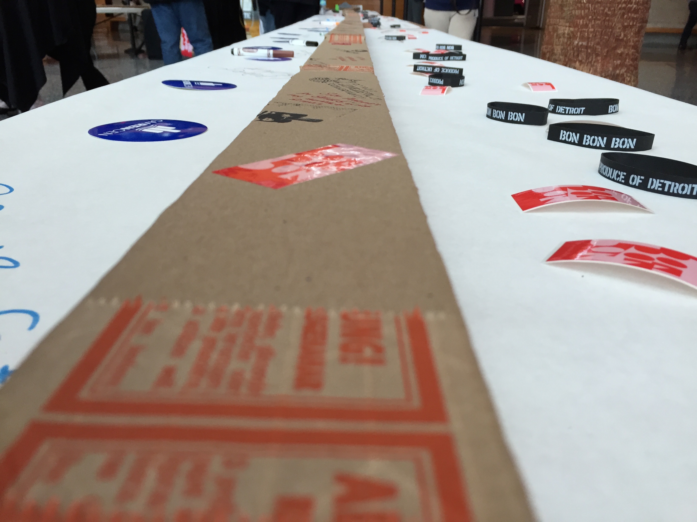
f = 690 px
Q1. Which is farther away in this picture, the black rubber wristband seen at [600, 137] or the curled red sticker seen at [305, 166]?
A1. the black rubber wristband

Q2. Between the black rubber wristband seen at [600, 137] and point [62, 256], how far is it in mm?
A2. 325 mm

Q3. What's the straight distance from the curled red sticker seen at [305, 166] over to the blue oval sticker seen at [148, 131] in mm?
A3. 136 mm

Q4. Depth order question: does the blue oval sticker seen at [148, 131] come after point [662, 361] going away from the camera?
A4. yes

